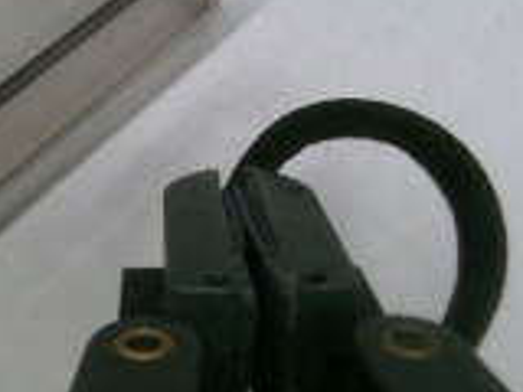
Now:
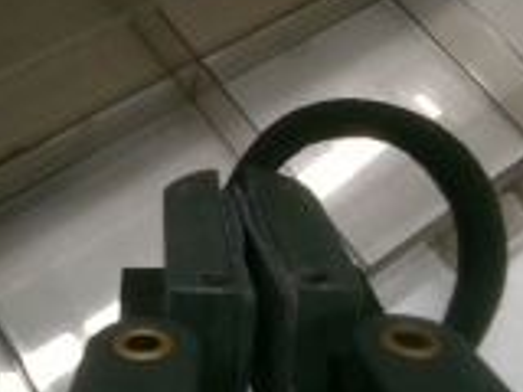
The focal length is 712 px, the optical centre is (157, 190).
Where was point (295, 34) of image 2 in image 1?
out of view
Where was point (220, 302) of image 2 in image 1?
on the gripper
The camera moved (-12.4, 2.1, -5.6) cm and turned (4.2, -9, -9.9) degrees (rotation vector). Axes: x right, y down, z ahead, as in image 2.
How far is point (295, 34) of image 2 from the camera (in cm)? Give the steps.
In image 1: out of view, so can't triangulate
Depth by eye ≈ 19.9 cm
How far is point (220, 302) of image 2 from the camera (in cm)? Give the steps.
In image 1: it moves with the camera, so can't triangulate
Depth by eye ≈ 7.4 cm
